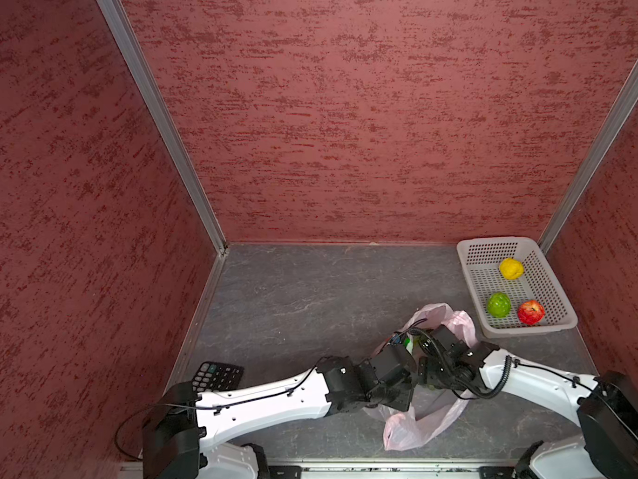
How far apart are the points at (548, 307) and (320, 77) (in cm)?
90.3
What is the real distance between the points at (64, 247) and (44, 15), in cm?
40.2
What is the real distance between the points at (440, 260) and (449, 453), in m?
0.629
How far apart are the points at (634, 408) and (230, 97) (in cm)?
104.5
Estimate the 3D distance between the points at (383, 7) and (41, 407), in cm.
101.1
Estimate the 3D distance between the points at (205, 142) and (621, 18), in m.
1.068
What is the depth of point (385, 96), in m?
0.861
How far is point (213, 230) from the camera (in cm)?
119.6
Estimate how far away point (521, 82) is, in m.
0.843
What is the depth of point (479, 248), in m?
1.132
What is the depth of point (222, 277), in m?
1.145
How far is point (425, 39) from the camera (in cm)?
76.5
